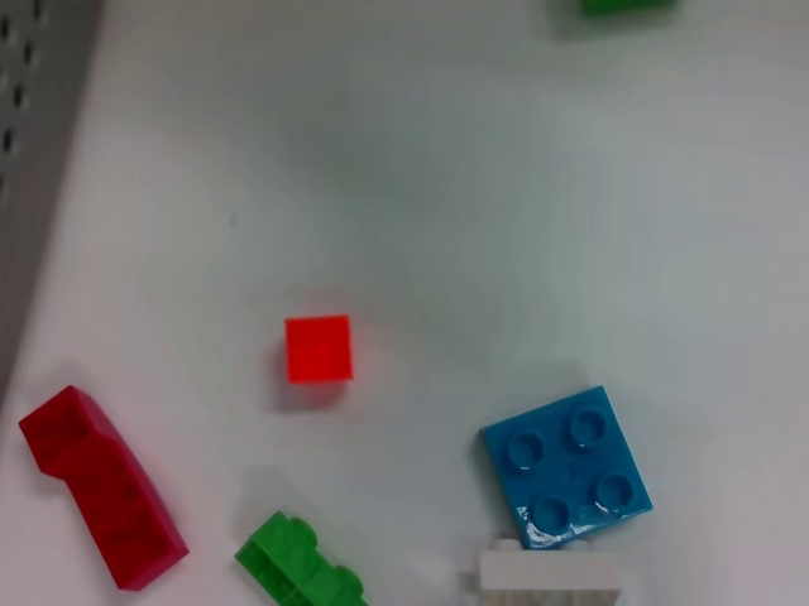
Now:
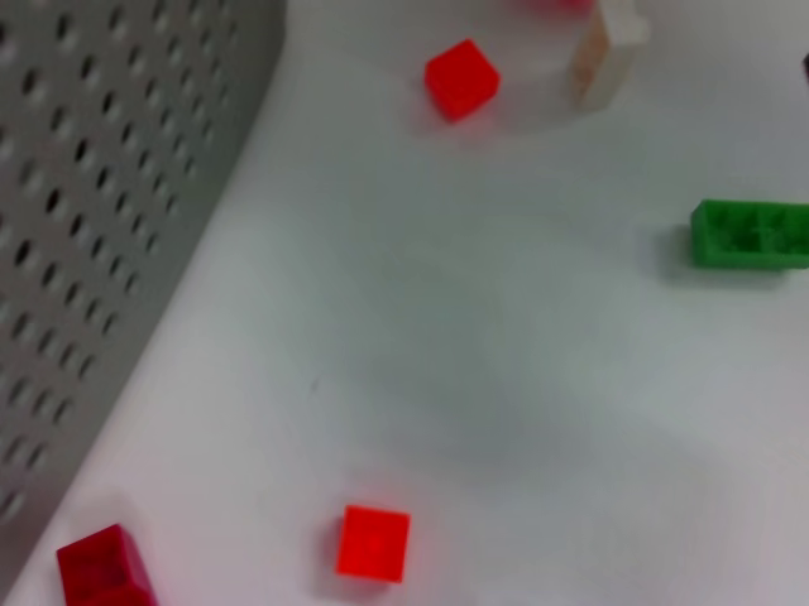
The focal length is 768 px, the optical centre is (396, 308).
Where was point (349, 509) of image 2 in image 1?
[288, 322]
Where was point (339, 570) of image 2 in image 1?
[291, 379]
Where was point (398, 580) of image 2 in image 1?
[350, 376]
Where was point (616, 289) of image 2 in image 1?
[510, 58]
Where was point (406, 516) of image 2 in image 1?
[345, 318]
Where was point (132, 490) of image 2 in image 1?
[78, 355]
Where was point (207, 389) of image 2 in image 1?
[126, 245]
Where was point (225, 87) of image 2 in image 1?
out of view
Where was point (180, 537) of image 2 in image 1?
[136, 387]
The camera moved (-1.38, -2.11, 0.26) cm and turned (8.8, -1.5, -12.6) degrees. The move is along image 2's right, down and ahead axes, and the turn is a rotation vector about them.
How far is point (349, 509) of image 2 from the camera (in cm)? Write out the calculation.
In image 1: (288, 322)
Lens distortion: small
With the camera's turn undone = (288, 322) rotated by (-8.8, 1.5, 12.6) degrees = (294, 418)
Disparity in y = 418 − 509 = -91 px
Pixels from centre = 418 − 308 = 110 px
Depth = (focal length × move down − pixels from centre × move ahead) ÷ disparity = (768 × (-2.11) − 110 × 0.26) ÷ (-91) = (-1620.48 − 28.6) ÷ (-91) = -1649.08 ÷ (-91) = 18.1 cm
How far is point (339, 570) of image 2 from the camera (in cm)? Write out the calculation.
In image 1: (291, 379)
Lens distortion: small
With the camera's turn undone = (291, 379) rotated by (-8.8, 1.5, 12.6) degrees = (283, 476)
Disparity in y = 476 − 570 = -94 px
Pixels from centre = 476 − 308 = 168 px
Depth = (focal length × move down − pixels from centre × move ahead) ÷ disparity = (768 × (-2.11) − 168 × 0.26) ÷ (-94) = (-1620.48 − 43.68) ÷ (-94) = -1664.16 ÷ (-94) = 17.7 cm
